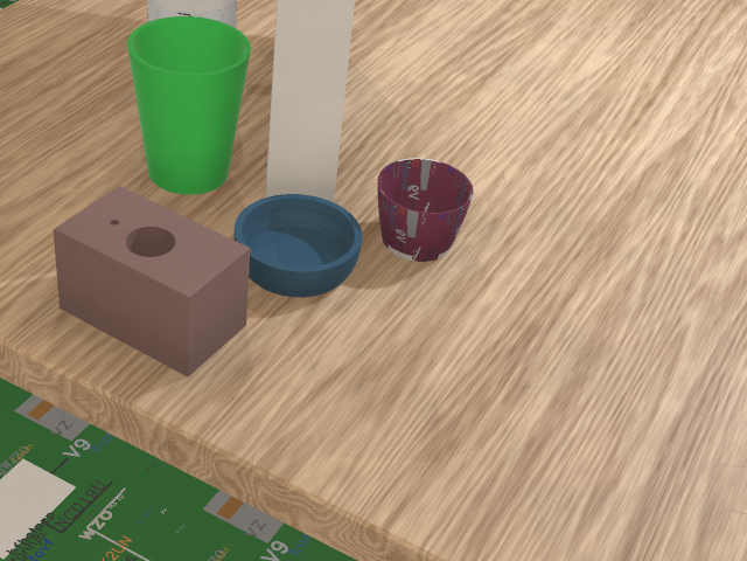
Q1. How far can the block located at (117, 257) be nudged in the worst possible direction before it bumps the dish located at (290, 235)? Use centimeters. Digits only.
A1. 2.6

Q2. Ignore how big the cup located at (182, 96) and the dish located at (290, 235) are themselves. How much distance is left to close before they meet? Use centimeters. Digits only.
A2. 4.6

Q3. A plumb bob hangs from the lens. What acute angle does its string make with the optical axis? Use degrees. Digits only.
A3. 51

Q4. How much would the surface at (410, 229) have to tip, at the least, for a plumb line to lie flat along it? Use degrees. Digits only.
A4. 9

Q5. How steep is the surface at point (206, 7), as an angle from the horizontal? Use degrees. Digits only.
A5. 90

